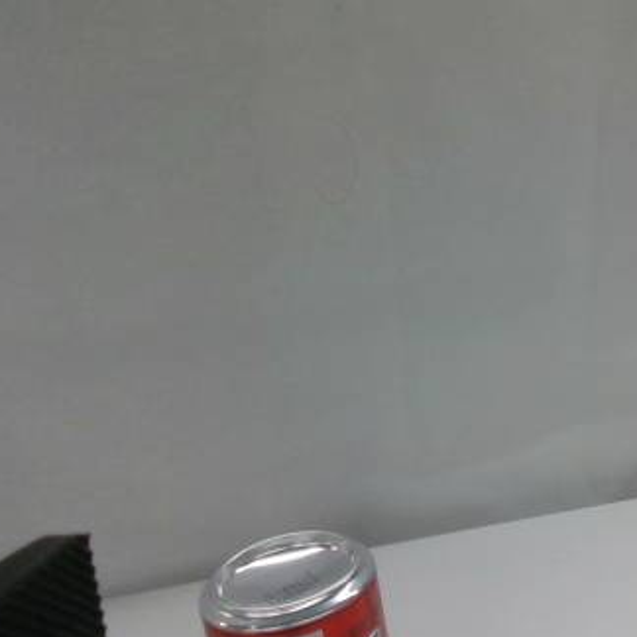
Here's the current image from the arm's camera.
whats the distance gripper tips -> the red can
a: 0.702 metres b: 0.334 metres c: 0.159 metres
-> c
